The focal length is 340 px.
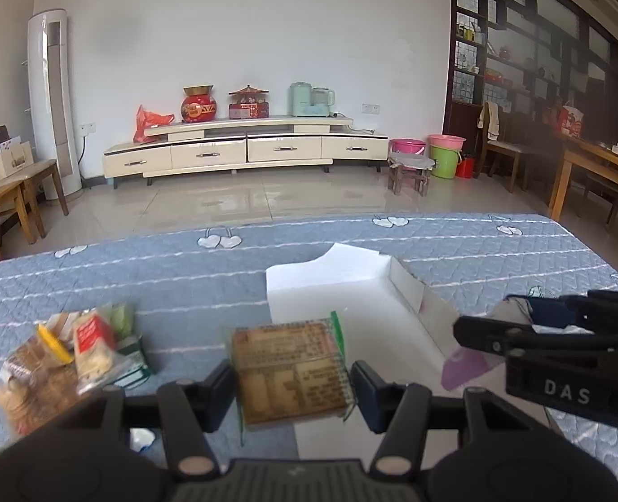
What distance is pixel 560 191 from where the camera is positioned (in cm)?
188.5

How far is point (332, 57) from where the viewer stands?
250.5 centimetres

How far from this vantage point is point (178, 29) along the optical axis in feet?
7.00

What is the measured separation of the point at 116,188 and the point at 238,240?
2.47 meters

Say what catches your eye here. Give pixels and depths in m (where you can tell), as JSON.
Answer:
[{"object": "open white box", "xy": [342, 288], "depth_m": 0.408}, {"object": "brown cracker packet", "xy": [291, 371], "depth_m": 0.126}, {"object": "cream TV cabinet", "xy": [244, 147], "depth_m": 2.471}, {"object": "wooden table", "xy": [602, 172]}]

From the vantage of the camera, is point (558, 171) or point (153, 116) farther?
point (153, 116)

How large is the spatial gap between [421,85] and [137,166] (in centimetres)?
257.8

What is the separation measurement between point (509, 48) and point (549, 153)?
1.25 m

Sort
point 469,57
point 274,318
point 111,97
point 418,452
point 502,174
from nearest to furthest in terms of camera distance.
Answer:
point 418,452 < point 274,318 < point 111,97 < point 469,57 < point 502,174

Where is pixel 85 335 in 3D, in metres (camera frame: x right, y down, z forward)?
(-0.212, 0.074, 0.259)

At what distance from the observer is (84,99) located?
2.17 m

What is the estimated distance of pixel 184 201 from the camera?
2126 millimetres

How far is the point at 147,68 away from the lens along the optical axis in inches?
87.19

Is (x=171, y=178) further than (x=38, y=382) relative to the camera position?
Yes

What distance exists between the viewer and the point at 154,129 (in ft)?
7.62

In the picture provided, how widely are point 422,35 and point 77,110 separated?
3117 mm

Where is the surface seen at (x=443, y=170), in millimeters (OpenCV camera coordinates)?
(1214, -752, 2818)

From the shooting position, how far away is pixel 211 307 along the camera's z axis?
37.8 cm
